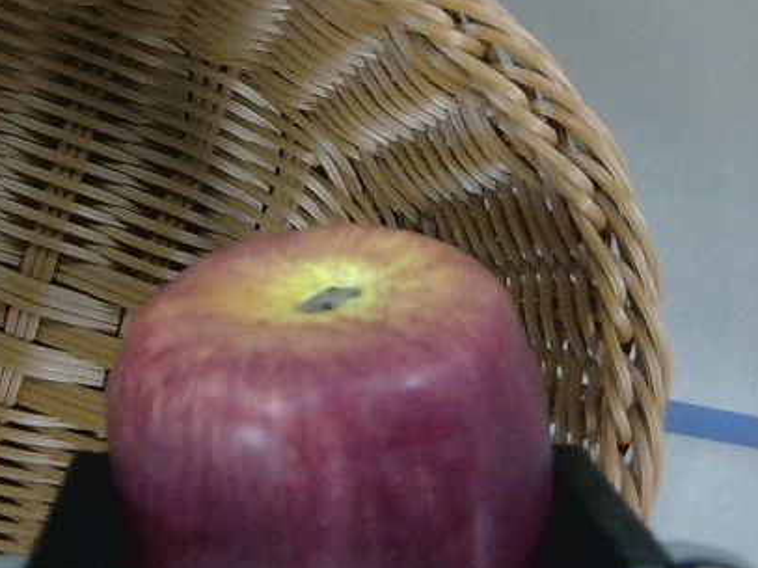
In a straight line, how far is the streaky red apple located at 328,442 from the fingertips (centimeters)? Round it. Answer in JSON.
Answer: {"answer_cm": 4}
